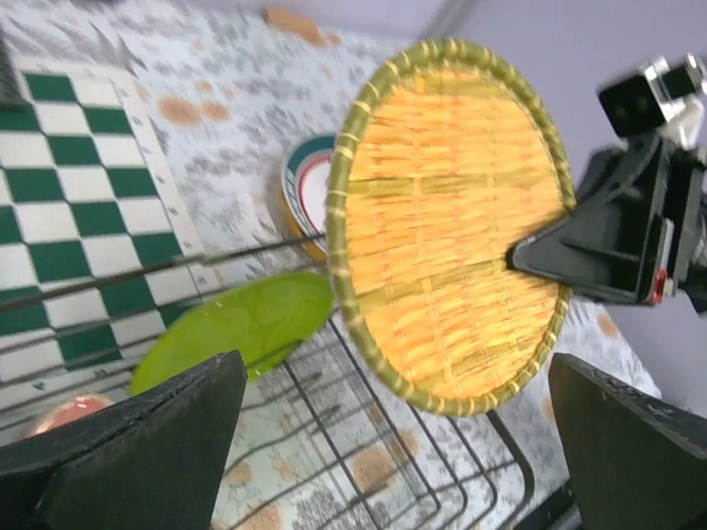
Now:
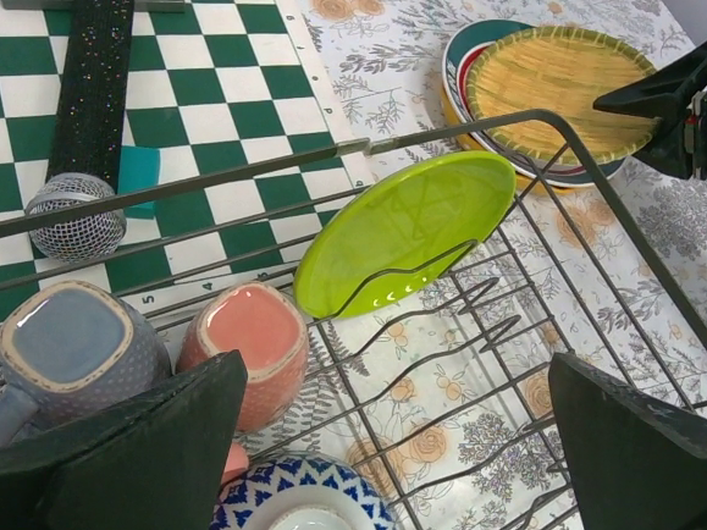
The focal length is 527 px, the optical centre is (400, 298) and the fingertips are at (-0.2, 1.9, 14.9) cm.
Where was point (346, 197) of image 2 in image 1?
[189, 300]
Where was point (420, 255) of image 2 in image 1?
[258, 348]
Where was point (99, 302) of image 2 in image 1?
out of view
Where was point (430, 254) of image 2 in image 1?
[267, 347]
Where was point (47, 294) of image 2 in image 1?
out of view
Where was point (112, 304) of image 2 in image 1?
out of view
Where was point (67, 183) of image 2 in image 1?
out of view
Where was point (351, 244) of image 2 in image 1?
[193, 339]
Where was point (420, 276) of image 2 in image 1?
[257, 369]
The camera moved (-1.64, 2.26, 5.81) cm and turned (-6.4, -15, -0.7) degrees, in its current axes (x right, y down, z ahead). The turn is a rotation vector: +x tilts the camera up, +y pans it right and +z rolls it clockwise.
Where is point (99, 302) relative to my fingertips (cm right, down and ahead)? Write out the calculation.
Same point in image 1: out of view, so can't triangulate
Depth by eye: about 21.3 cm
Right of the camera = (x - centre x) * depth / focal length = (99 - 400) * 21.3 / 527 = -12.2 cm
Down from the camera = (y - centre y) * depth / focal length = (302 - 298) * 21.3 / 527 = 0.2 cm
From the fingertips = (right, down, depth) - fingertips = (-12.2, 0.2, 21.3) - (-0.2, 1.9, 14.9) = (-12.0, -1.7, 6.4) cm
If I closed now, would that point be between the fingertips? no
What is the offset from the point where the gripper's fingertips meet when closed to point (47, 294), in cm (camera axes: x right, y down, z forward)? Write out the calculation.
Same point in image 1: out of view, so can't triangulate
Depth by eye: about 20.8 cm
Right of the camera: about -14.1 cm
Down from the camera: about -0.2 cm
From the fingertips = (right, down, depth) - fingertips = (-14.1, -0.2, 20.8) - (-0.2, 1.9, 14.9) = (-13.9, -2.1, 5.9) cm
If I closed now, would that point be between the fingertips? no
